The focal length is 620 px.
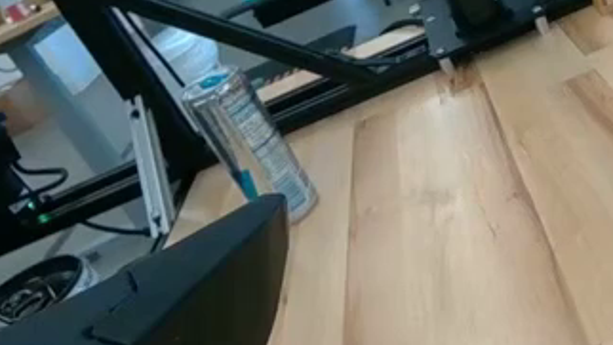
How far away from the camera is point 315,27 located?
108.1 cm

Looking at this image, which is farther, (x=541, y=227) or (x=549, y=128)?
(x=549, y=128)

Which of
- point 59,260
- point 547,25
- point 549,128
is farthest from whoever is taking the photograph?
point 547,25

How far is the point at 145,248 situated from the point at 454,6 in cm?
39.0

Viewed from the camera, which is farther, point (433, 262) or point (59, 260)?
point (433, 262)

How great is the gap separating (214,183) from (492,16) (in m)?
0.34

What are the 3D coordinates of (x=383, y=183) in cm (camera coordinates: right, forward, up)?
(6.5, 51.1, -0.9)

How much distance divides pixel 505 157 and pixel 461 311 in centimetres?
14.6

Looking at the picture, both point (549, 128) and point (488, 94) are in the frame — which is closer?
point (549, 128)

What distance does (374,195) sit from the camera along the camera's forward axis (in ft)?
1.65

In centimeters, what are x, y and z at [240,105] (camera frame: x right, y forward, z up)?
(-4.8, 48.3, 5.2)

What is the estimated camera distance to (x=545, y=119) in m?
0.47

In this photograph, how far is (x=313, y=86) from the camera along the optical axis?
706 mm

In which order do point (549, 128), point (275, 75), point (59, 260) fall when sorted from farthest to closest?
point (275, 75) > point (549, 128) > point (59, 260)

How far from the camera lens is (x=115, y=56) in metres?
0.66

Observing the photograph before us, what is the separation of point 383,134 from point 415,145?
54 millimetres

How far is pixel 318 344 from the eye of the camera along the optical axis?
0.40 metres

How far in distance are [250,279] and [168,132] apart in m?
0.63

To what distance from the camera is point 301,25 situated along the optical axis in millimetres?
1103

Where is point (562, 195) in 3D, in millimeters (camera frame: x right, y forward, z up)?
(167, 386, -16)

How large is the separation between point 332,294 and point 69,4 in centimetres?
40.5

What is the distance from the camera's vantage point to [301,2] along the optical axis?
3.462ft

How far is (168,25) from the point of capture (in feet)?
2.17
